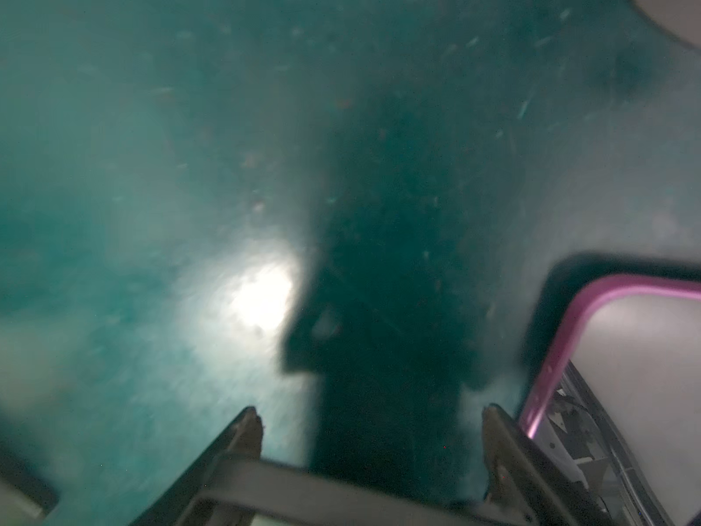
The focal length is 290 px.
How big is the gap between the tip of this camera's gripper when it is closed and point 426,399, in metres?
0.025

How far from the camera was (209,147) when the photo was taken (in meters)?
0.081

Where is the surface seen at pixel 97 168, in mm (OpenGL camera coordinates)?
(-72, 25, -88)

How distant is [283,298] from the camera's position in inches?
3.82

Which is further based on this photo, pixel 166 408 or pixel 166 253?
pixel 166 408

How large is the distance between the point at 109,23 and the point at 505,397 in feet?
0.497

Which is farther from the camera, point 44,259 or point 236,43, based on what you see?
point 44,259

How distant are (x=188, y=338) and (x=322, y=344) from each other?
4.8cm

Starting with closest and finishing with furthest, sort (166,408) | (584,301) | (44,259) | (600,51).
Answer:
(600,51) < (584,301) < (44,259) < (166,408)

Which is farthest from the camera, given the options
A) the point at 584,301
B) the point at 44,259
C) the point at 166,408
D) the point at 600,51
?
the point at 166,408

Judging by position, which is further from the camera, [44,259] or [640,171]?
[44,259]

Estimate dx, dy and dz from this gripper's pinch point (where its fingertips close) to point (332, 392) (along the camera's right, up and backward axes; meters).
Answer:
(-0.011, 0.003, -0.015)

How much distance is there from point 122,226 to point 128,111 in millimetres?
32

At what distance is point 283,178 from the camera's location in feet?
0.269

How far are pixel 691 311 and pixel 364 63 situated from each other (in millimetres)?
110

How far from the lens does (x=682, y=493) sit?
105mm

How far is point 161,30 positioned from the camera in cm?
7.2

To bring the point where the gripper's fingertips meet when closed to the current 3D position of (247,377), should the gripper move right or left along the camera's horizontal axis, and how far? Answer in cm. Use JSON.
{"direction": "left", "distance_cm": 4.3}

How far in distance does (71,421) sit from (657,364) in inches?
8.72

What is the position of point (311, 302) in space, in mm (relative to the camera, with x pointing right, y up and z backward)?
(-12, -12, -96)

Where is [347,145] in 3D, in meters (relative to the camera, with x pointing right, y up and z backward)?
(0.000, 0.029, -0.076)

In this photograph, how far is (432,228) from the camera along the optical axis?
0.082 metres

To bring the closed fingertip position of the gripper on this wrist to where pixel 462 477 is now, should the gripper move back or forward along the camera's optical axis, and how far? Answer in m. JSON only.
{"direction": "forward", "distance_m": 0.025}

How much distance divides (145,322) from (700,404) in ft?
0.619

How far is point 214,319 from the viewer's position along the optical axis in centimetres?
10.4

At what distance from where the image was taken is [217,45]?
0.234 ft

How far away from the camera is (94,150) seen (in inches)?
3.39
